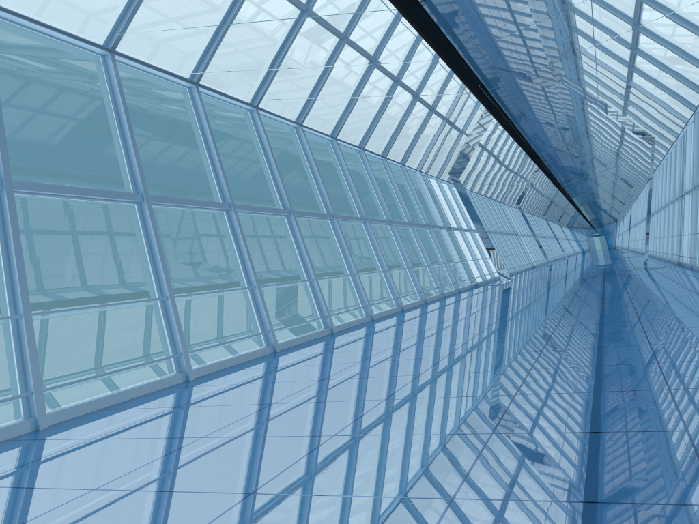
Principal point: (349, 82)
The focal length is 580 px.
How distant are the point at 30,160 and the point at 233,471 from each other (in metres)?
55.4

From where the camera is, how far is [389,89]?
9.74 m

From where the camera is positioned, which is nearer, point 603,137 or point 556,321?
point 556,321

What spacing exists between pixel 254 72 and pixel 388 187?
27901 millimetres

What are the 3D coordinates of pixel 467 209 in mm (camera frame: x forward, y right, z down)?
(22550, 4621, 4963)

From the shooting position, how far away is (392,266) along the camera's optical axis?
103 ft

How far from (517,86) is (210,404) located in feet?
22.3

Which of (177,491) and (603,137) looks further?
(603,137)

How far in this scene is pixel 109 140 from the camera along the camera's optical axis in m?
49.5

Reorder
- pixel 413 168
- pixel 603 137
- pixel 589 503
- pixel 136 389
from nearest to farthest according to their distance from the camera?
pixel 589 503 → pixel 136 389 → pixel 603 137 → pixel 413 168

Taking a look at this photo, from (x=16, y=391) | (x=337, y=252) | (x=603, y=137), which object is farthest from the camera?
(x=16, y=391)

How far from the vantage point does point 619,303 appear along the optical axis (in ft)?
31.1

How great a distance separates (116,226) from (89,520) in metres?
48.1

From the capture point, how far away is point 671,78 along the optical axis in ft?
41.4

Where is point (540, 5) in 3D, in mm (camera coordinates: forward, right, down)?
(7041, 2324, -929)

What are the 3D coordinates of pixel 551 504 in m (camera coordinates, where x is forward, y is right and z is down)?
(2.31, 0.81, 1.69)

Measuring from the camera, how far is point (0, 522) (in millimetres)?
2839

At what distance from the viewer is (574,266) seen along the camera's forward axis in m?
31.1

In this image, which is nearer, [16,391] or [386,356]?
[386,356]

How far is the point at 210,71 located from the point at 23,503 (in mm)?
6722

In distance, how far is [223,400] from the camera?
17.2ft

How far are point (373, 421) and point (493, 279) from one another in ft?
61.2

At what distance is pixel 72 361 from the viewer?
44686mm
